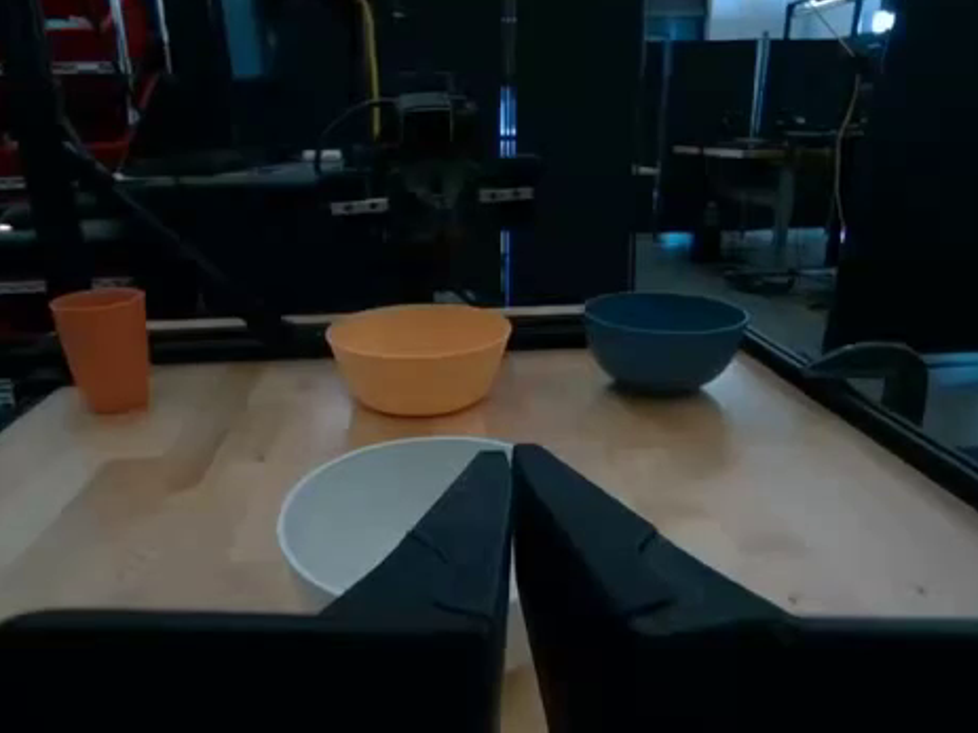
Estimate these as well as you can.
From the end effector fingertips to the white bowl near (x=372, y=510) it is 25.7 centimetres.
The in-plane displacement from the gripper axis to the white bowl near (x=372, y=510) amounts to 4.6 centimetres left and 14.2 centimetres down.
